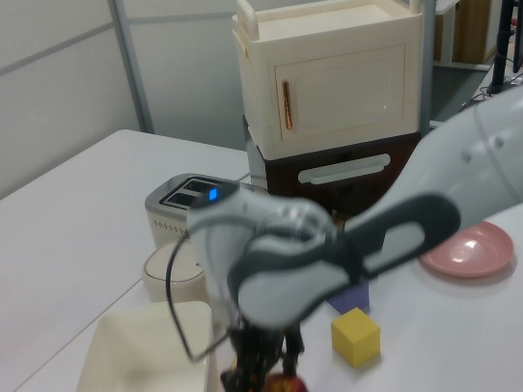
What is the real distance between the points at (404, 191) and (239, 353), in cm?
35.5
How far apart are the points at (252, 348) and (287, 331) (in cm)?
9.2
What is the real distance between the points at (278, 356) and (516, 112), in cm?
46.8
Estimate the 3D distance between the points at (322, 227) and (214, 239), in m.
0.127
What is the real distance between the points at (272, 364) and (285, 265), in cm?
28.8
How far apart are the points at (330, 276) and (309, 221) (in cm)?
10.2
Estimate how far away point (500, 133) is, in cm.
54.2
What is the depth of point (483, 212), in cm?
56.9
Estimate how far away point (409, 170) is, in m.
0.577
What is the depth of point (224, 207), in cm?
67.9
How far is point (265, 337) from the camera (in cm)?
77.0
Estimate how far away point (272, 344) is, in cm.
78.0
